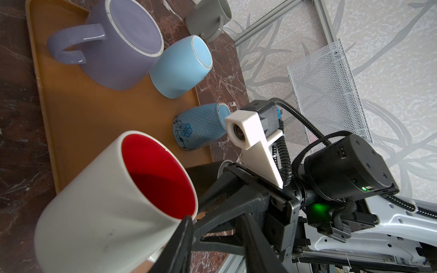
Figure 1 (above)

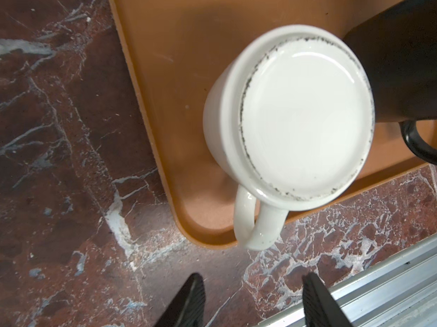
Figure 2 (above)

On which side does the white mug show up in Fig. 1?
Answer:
left
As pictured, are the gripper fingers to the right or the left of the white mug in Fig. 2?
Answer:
left
